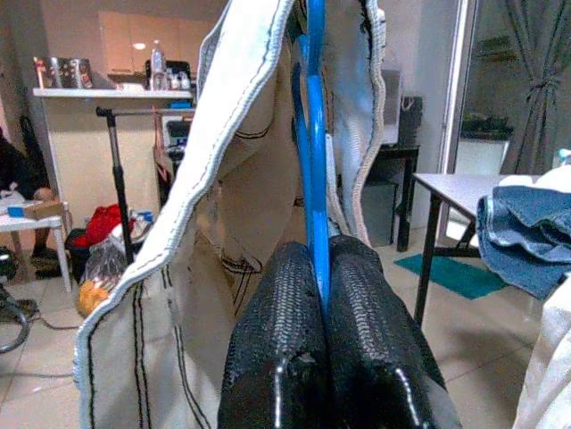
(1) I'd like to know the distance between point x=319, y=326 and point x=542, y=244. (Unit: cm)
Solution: 56 centimetres
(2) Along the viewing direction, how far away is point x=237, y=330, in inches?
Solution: 3 inches
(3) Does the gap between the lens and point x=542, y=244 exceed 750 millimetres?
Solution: no
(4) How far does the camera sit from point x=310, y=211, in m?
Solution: 0.09 metres
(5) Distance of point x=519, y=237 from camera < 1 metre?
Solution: yes
